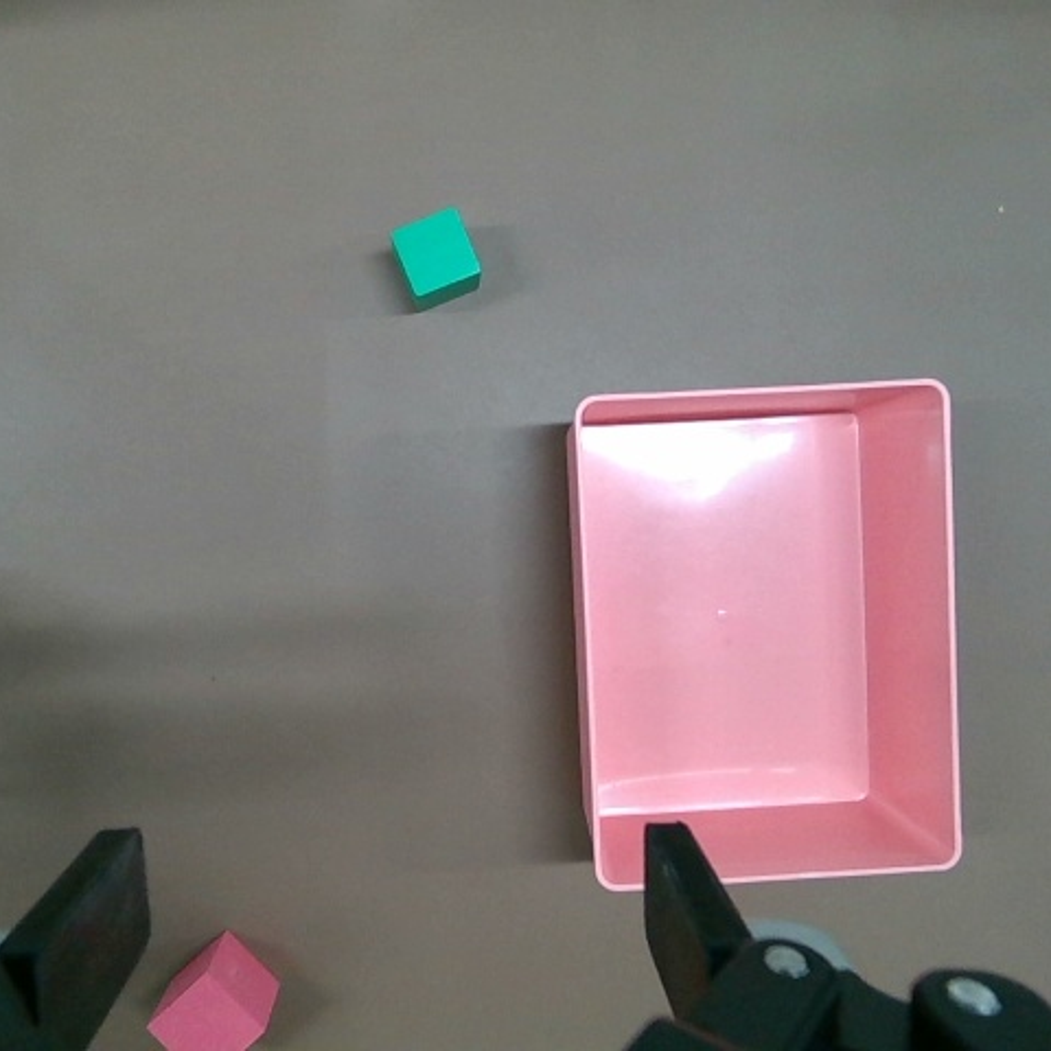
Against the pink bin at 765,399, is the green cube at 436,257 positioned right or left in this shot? left
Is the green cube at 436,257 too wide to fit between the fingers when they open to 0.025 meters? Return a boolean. true
